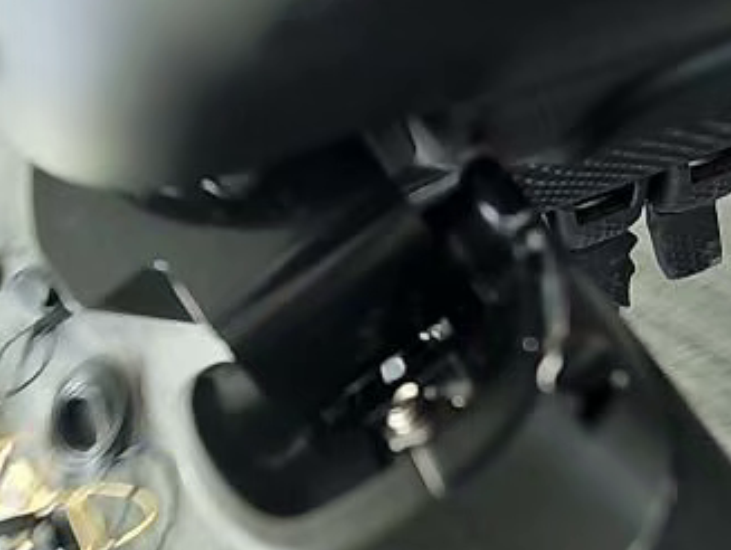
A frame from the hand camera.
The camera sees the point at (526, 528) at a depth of 6 cm.
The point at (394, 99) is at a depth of 6 cm.
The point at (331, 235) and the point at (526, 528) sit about 3 cm from each other.
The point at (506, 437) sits 6 cm from the camera.
